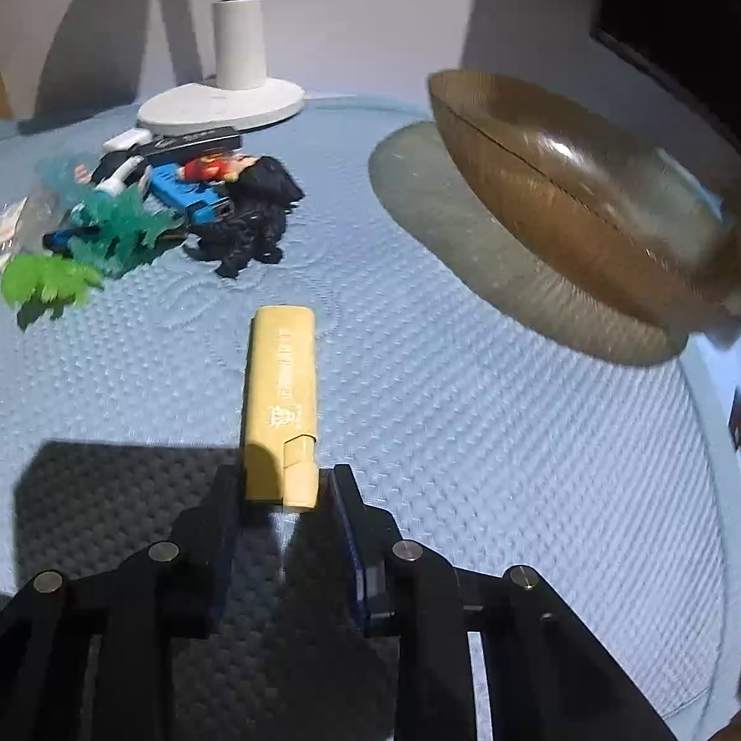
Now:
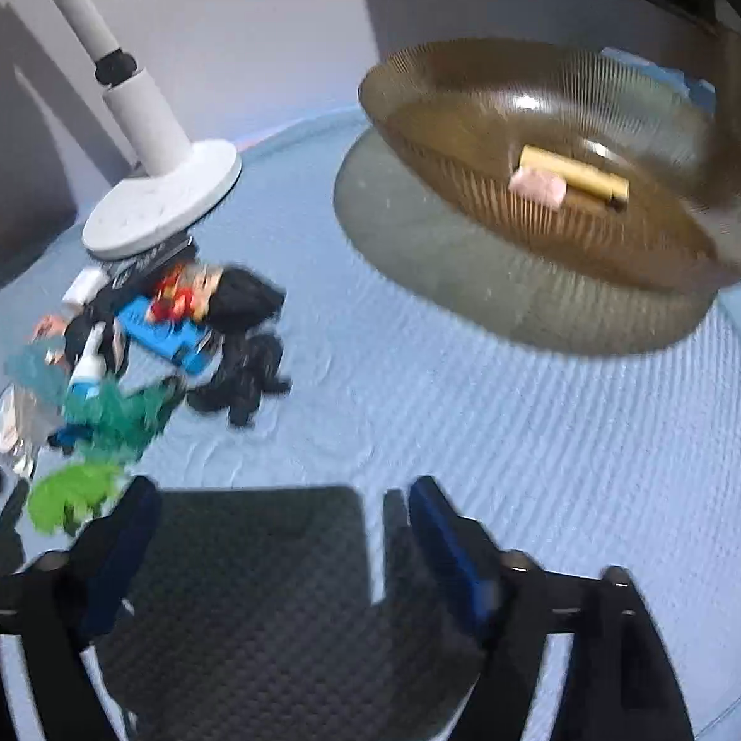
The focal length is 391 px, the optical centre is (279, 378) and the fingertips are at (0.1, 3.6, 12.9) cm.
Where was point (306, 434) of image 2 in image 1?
[281, 297]
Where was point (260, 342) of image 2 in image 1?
[272, 211]
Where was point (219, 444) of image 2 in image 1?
[199, 283]
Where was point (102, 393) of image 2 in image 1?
[120, 197]
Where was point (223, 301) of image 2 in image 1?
[253, 175]
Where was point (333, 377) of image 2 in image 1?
[320, 265]
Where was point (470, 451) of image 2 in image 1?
[420, 359]
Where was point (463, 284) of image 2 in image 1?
[455, 245]
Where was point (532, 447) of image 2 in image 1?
[476, 377]
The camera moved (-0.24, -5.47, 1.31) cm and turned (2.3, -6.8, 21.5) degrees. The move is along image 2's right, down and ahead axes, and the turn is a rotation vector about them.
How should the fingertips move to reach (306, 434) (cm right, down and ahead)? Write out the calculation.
Match in image 1: (281, 297)
Lens distortion: small
Without the rotation = (281, 297) rotated by (-2.3, 6.8, -21.5) degrees = (299, 309)
Shift in y = 309 - 434 = -125 px
Pixels from centre = 309 - 378 = -69 px
Depth = (focal length × move down - pixels from centre × move ahead) / shift = (391 × (-5.47) - (-69) × 1.31) / (-125) = (-2138.77 - (-90.39)) / (-125) = -2048.38 / (-125) = 16.4 cm
Right of the camera = (x - centre x) × depth / focal length = (306 - 279) × 16.4 / 391 = 1.1 cm
Down from the camera = (y - centre y) × depth / focal length = (434 - 378) × 16.4 / 391 = 2.3 cm
Offset = (right, down, depth) - fingertips = (1.1, 2.3, 16.4) - (0.1, 3.6, 12.9) = (1.0, -1.3, 3.5) cm
Between the fingers? no
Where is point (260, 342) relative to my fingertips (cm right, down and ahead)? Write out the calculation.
Match in image 1: (272, 211)
Lens distortion: too large to triangulate
Depth ≈ 18.4 cm
Right of the camera = (x - centre x) × depth / focal length = (260 - 279) × 18.4 / 391 = -0.9 cm
Down from the camera = (y - centre y) × depth / focal length = (342 - 378) × 18.4 / 391 = -1.7 cm
Offset = (right, down, depth) - fingertips = (-0.9, -1.7, 18.4) - (0.1, 3.6, 12.9) = (-1.0, -5.3, 5.5) cm
Between the fingers? no
